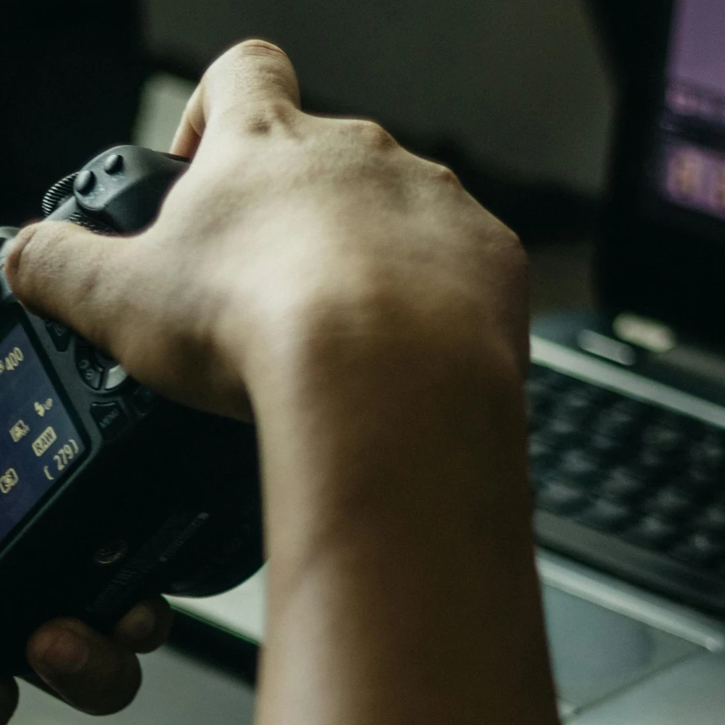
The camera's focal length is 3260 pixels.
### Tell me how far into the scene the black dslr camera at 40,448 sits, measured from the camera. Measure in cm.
82.8 cm

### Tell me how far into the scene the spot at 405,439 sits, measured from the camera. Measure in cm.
69.4 cm

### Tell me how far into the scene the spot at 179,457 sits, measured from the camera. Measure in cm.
80.9 cm

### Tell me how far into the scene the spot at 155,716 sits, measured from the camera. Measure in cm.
97.9 cm

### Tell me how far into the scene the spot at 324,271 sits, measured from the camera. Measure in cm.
71.9 cm

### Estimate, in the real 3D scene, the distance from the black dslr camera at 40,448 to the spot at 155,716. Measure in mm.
168 mm

